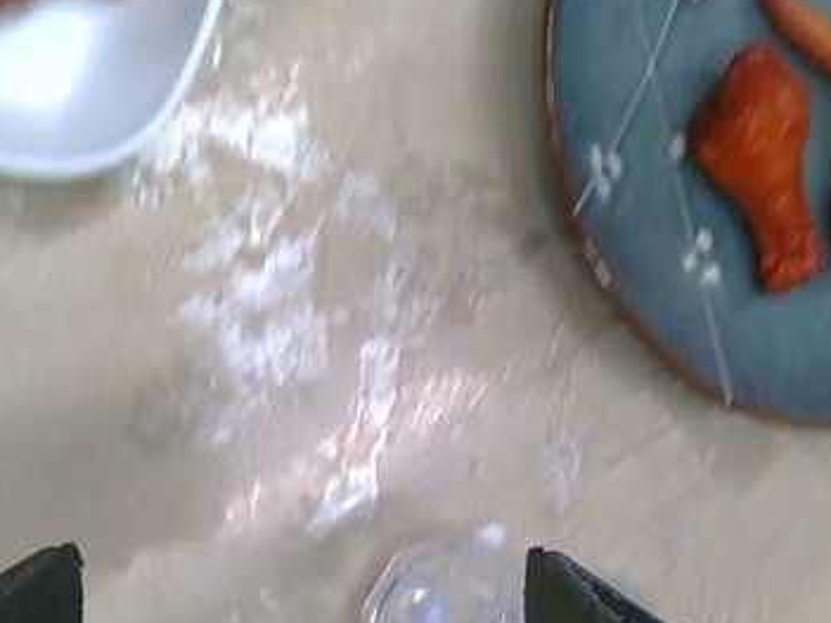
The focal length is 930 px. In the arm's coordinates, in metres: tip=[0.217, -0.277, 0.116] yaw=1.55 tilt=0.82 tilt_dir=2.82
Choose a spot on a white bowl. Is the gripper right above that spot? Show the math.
White bowl: at (60, 86)
Where the gripper would land: (196, 479)
Error right in the image: about -0.034 m
Error up in the image: about 0.098 m
Image right, in the arm's axes = (cos(yaw), sin(yaw)) = (cos(1.55), sin(1.55)) = (0.021, 1.000)
Image up, in the arm's axes = (-sin(yaw), cos(yaw)) = (-1.000, 0.021)
Move = error right * image right + error up * image up = -0.034 * (0.021, 1.000) + 0.098 * (-1.000, 0.021) = (-0.099, -0.032) m
New position = tip + move = (0.217, -0.277) + (-0.099, -0.032) = (0.118, -0.309) m
Distance to move = sqrt((-0.099)^2 + (-0.032)^2) = 0.104 m
Lined up (within 0.02 m)? 0.104 >= 0.02, so no
